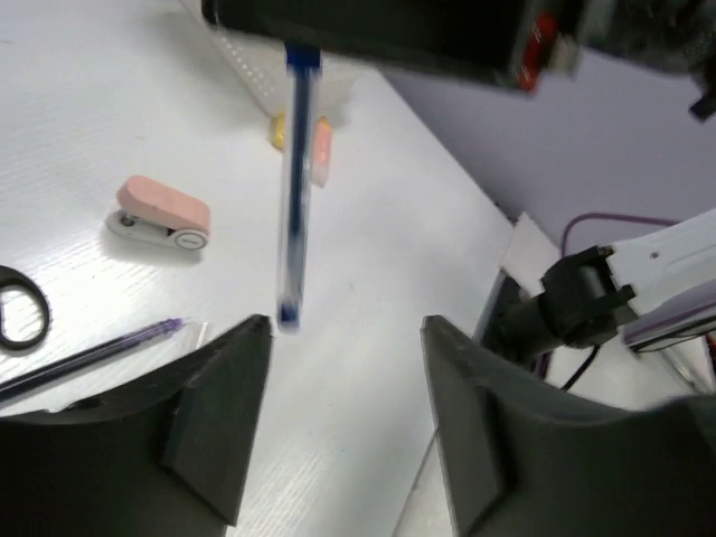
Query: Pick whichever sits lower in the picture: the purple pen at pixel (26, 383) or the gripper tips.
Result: the purple pen at pixel (26, 383)
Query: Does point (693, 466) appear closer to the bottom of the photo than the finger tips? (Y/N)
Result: Y
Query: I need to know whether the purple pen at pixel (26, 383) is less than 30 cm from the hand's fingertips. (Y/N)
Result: Y
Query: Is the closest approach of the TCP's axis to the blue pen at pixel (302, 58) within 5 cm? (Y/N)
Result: N
